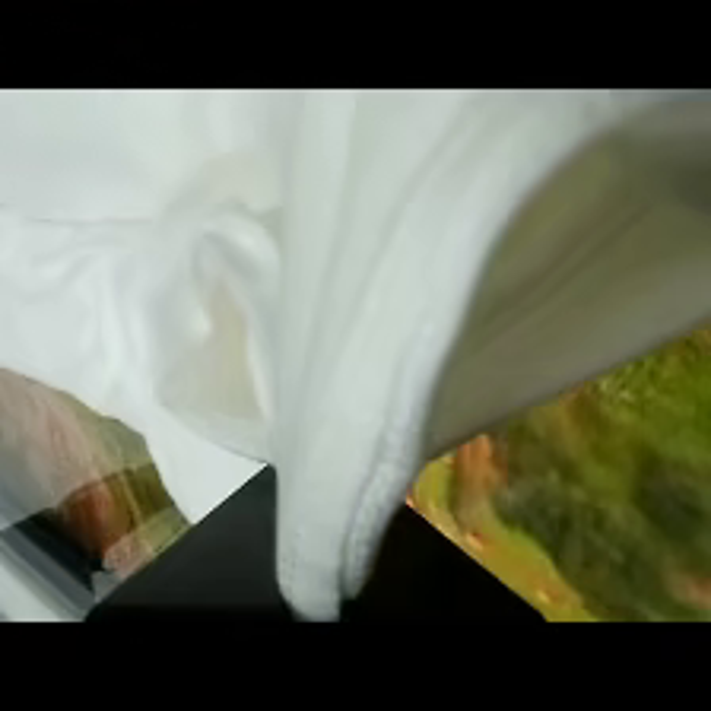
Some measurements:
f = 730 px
What's the length of the vector from the surface at (74, 566) to the surface at (103, 563)? Roughly is fine.
=> 5 centimetres
distance camera the surface at (512, 572)
Roughly is fine.
=> 23 centimetres
Tell me the distance from the viewpoint to the surface at (58, 566). Roughly is fine.
=> 61 centimetres
what depth is the surface at (103, 563) at
Roughly is fine.
=> 55 centimetres
Let me know the depth of the surface at (33, 547). Roughly is fine.
=> 64 centimetres
What depth does the camera see the surface at (74, 566) at? Roughly is fine.
=> 59 centimetres
Let me know whether the surface at (52, 582) is farther from the camera than 80 centimetres.
=> no
